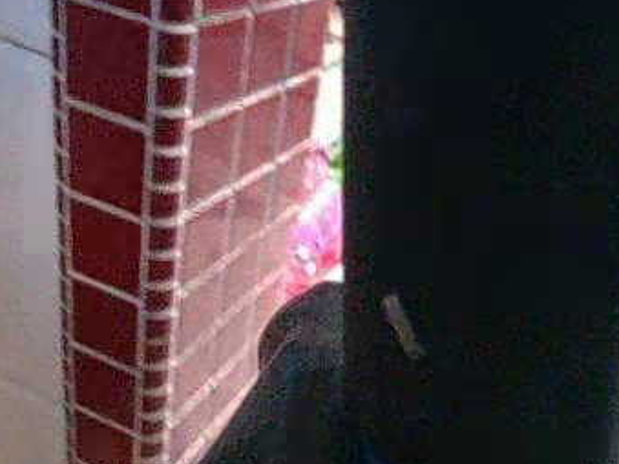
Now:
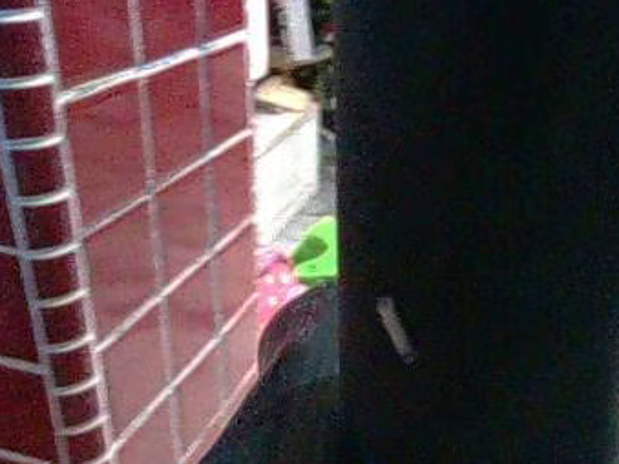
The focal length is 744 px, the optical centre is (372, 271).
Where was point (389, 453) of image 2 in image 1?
on the gripper
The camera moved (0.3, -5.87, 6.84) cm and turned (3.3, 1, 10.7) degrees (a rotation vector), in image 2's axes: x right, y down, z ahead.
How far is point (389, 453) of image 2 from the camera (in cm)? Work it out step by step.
Match in image 1: it moves with the camera, so can't triangulate
Estimated depth ≈ 5.8 cm
